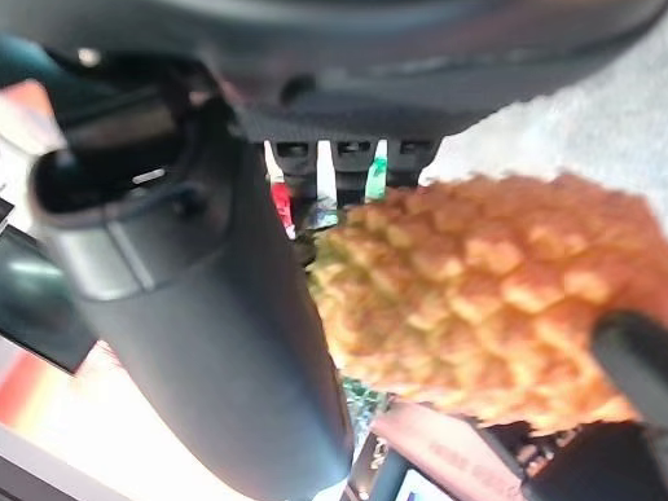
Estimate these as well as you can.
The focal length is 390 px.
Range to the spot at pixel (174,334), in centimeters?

~6.2 centimeters.

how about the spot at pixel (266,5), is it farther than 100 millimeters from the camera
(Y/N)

N.

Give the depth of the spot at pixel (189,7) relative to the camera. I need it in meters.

~0.044 meters.

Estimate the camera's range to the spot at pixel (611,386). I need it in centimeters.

~12.5 centimeters.

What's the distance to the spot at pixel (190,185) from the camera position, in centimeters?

~5.5 centimeters.

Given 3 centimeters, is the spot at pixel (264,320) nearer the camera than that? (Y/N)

N.

